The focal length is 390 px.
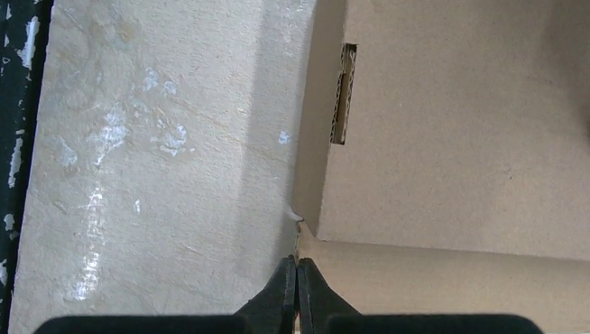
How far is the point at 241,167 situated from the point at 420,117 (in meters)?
0.078

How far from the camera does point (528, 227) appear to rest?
13.4 centimetres

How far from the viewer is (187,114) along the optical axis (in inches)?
6.42

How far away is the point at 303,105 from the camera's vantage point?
164mm

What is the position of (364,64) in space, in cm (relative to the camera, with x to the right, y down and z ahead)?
(2.1, -3.1, 12.1)

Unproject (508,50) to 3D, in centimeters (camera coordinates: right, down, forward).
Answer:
(7.0, -3.8, 12.7)

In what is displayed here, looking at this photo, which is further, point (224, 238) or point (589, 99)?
point (224, 238)

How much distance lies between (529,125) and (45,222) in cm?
18.6

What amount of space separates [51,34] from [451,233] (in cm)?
16.5

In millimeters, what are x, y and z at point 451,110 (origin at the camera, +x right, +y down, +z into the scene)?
(51, -18, 126)

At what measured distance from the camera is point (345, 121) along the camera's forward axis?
0.121 meters

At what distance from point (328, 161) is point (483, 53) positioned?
61mm

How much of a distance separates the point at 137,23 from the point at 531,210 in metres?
0.163

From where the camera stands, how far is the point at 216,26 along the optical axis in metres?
0.162

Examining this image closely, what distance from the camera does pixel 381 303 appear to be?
0.178 m

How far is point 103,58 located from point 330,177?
0.104m

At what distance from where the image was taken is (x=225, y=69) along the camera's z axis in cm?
16.4

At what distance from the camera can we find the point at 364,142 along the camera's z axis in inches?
4.83

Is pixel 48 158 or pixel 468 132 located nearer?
pixel 468 132

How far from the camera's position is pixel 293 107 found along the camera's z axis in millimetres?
169

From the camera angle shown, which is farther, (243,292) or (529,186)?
(243,292)
